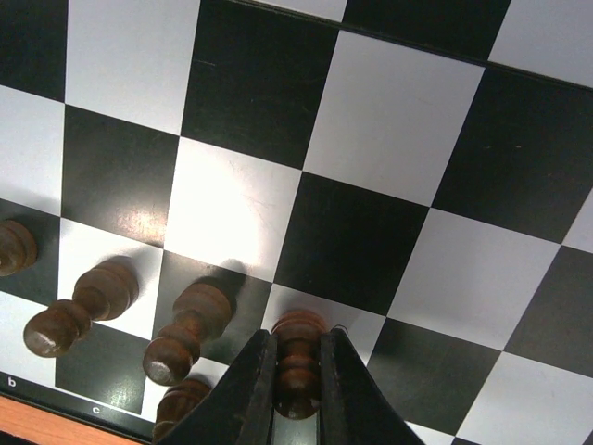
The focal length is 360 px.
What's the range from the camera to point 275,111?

approx. 8 centimeters

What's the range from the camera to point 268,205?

approx. 9 centimeters

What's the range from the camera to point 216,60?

approx. 8 centimeters

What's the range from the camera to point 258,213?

approx. 9 centimeters

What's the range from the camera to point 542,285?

approx. 9 centimeters

